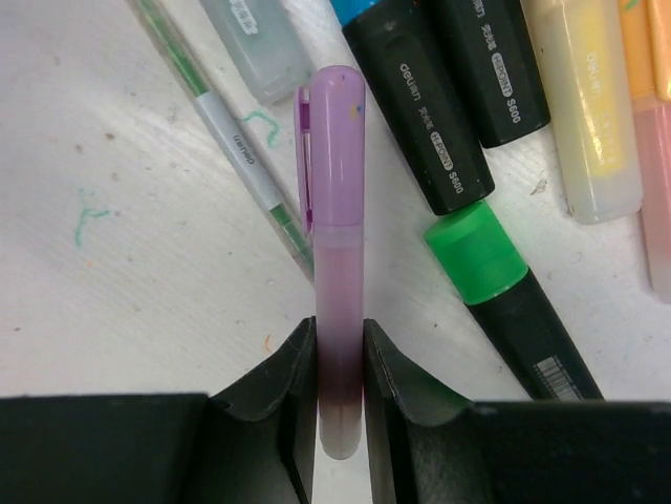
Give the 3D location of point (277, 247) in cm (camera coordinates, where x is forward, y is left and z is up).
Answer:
(17.2, 2.8, 0.5)

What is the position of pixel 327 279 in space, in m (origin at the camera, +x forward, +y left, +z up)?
(0.117, 0.005, -0.006)

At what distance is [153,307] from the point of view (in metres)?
0.19

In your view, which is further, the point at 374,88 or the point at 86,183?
the point at 86,183

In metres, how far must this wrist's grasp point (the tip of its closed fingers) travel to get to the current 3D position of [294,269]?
0.03

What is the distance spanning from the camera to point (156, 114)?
162mm

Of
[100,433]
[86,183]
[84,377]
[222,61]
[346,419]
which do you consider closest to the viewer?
[100,433]

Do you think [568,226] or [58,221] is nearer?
[568,226]

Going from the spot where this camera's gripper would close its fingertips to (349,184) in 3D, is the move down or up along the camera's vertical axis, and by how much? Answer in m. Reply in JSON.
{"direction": "up", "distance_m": 0.037}

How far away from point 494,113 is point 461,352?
3.83 inches

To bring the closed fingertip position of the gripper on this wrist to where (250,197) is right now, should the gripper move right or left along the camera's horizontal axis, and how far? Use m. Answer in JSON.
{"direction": "left", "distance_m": 0.037}

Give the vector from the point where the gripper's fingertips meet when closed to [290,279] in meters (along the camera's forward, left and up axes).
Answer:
(0.027, 0.021, 0.009)

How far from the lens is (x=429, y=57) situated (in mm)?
133

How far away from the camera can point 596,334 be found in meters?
0.17

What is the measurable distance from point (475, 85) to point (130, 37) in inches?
5.06

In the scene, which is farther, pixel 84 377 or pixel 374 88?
pixel 84 377

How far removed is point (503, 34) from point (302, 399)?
125 millimetres

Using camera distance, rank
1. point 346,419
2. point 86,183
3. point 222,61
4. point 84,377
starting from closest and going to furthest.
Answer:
point 346,419 < point 222,61 < point 86,183 < point 84,377

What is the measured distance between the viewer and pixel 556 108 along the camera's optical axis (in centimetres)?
13.6

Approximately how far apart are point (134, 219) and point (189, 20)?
0.08 metres

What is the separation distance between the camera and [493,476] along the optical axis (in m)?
0.03

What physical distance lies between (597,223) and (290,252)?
11.6 cm

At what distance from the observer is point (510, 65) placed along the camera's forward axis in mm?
132

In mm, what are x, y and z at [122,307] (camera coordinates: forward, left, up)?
(190, 103, -22)

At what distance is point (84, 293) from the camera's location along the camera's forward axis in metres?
0.19

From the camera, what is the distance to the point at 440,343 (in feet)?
0.58

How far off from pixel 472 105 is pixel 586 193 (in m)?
0.05
